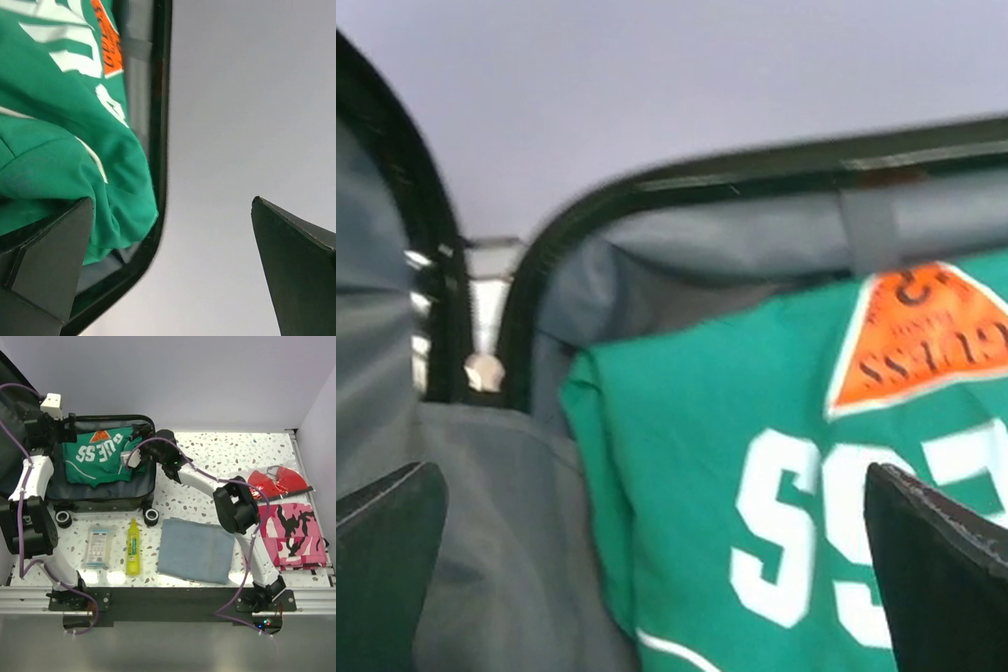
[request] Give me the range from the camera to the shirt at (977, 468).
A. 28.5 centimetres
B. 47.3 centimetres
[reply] A
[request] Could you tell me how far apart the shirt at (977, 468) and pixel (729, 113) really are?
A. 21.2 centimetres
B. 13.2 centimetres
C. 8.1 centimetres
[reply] A
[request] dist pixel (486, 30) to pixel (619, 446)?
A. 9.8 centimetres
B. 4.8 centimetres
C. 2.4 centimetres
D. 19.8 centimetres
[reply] D
